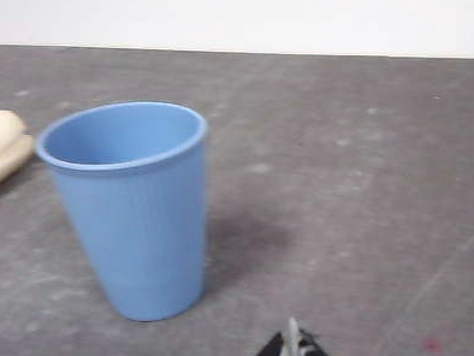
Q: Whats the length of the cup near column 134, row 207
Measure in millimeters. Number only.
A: 119
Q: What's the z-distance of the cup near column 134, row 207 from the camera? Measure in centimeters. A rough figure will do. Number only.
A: 26
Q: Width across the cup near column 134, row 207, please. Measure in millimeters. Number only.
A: 71
